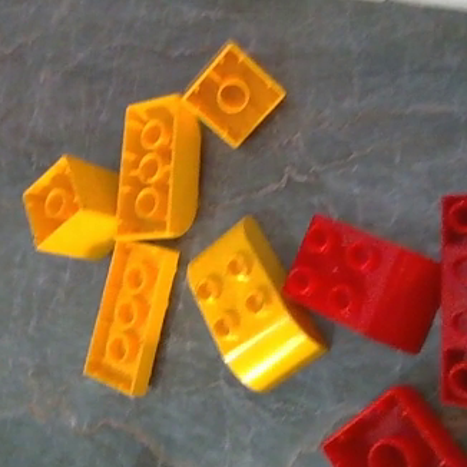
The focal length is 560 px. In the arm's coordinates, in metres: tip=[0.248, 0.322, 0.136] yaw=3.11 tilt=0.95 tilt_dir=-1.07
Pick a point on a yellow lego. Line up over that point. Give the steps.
Yellow lego: pixel (267, 338)
Where the gripper would land: (415, 388)
Gap right in the picture ~ -0.051 m
Gap up in the picture ~ 0.016 m
Picture right, in the arm's axes = (cos(yaw), sin(yaw)) = (cos(3.11), sin(3.11)) = (-1.000, 0.032)
Picture up, in the arm's axes = (-sin(yaw), cos(yaw)) = (-0.032, -1.000)
Move = gap right * picture right + gap up * picture up = -0.051 * (-1.000, 0.032) + 0.016 * (-0.032, -1.000) = (0.050, -0.018) m
Target = tip + move = (0.248, 0.322) + (0.050, -0.018) = (0.298, 0.304) m
Distance to move = sqrt(0.050**2 + (-0.018)**2) = 0.053 m
Lined up before the move (within 0.02 m)? 0.053 >= 0.02, so no
